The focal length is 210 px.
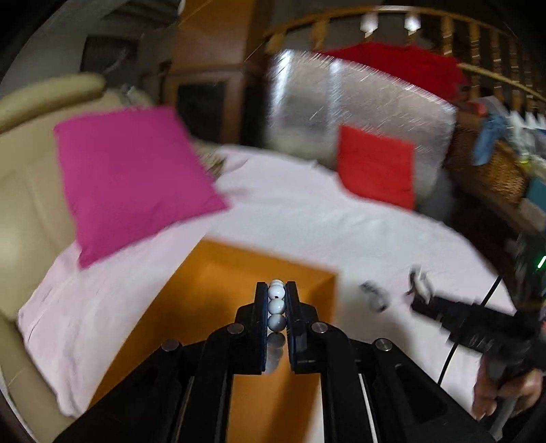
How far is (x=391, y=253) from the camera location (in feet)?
1.456

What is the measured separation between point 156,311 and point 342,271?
0.319 metres

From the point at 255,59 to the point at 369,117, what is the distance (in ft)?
2.059

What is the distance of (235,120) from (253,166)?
341mm

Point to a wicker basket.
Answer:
(495, 170)

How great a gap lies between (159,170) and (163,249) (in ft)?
0.574

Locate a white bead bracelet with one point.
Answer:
[276, 307]

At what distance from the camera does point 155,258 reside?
0.347 m

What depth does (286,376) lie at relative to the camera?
204 millimetres

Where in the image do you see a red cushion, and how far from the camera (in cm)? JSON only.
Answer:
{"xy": [375, 167], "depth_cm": 82.3}

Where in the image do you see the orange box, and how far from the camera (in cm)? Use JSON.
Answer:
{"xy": [218, 290], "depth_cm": 29.7}

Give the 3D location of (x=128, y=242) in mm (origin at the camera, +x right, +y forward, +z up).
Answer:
(-285, 344, -15)

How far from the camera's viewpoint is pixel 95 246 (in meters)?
0.291

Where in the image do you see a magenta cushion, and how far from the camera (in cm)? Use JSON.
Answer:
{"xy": [126, 177], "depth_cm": 33.5}

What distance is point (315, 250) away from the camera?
0.422 meters

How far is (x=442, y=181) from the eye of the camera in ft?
2.906

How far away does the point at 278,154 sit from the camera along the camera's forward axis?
3.502 ft

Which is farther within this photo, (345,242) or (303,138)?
(303,138)

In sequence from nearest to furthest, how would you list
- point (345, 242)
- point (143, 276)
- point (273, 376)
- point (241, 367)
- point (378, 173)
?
1. point (241, 367)
2. point (273, 376)
3. point (143, 276)
4. point (345, 242)
5. point (378, 173)

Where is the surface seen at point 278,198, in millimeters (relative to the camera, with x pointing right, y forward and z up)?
(16, 613, 106)

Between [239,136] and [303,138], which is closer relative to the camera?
[239,136]

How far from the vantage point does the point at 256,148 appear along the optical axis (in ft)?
3.512
